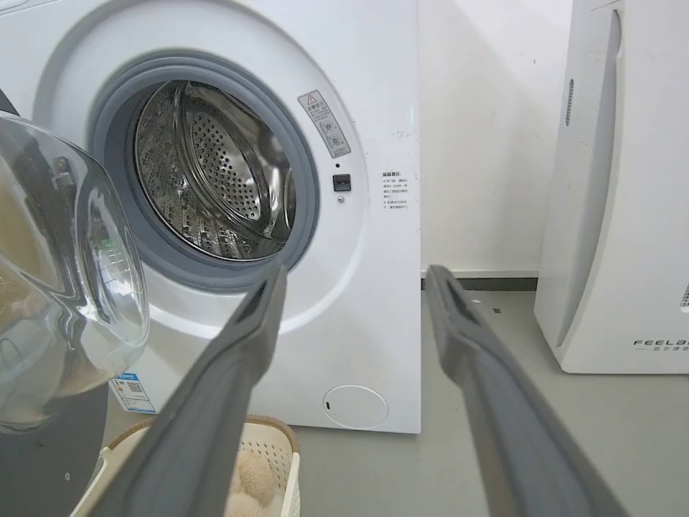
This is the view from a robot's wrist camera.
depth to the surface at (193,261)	594 mm
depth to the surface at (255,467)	542 mm
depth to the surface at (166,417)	66 mm
